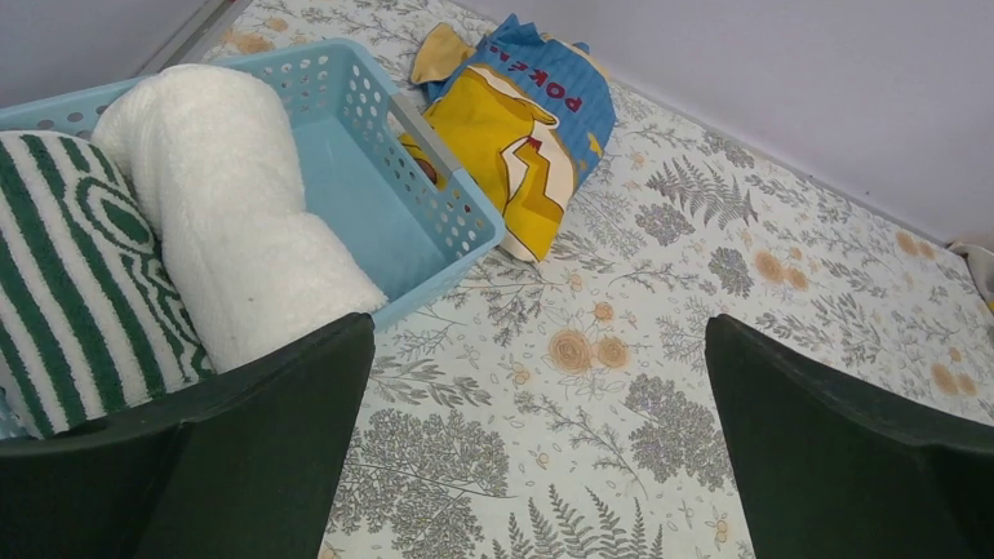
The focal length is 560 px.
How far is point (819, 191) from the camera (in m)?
0.751
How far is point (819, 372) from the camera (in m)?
0.101
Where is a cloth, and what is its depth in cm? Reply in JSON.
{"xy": [194, 132], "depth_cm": 32.9}
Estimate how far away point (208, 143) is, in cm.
32.8
